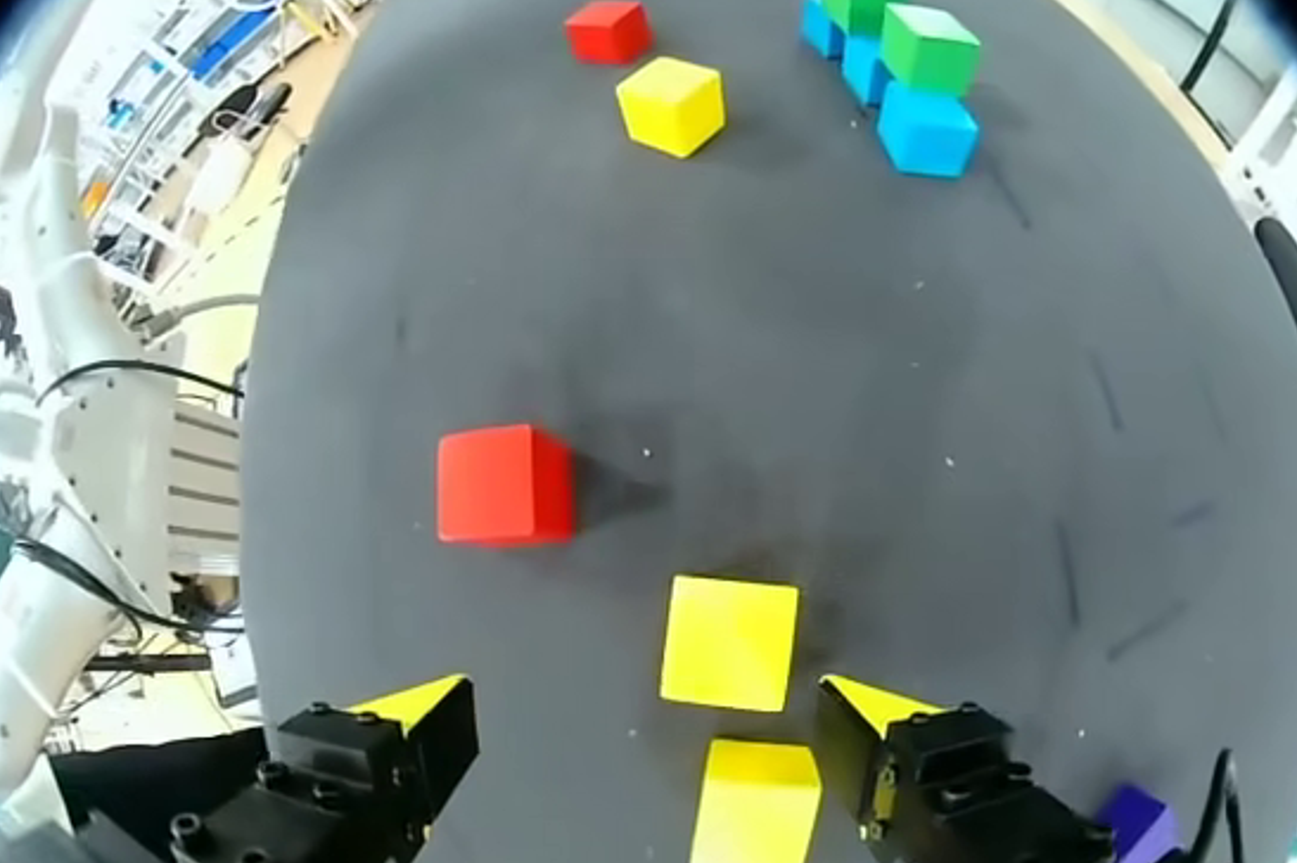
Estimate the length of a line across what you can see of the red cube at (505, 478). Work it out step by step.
Physical span ≈ 3.1 cm
Opposite edges: (505, 427), (505, 544)
Span in the image = 544 − 427 = 117 px
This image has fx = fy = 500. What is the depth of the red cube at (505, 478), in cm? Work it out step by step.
Depth = focal length × physical span ÷ span in the image = 500 × 3.1 ÷ 117 = 13.2 cm
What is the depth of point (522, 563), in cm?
15.6
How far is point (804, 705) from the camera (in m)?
0.136
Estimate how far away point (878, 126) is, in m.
0.153
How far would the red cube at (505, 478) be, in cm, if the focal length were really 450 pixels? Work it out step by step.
Depth = focal length × physical span ÷ span in the image = 450 × 3.1 ÷ 117 = 11.9 cm
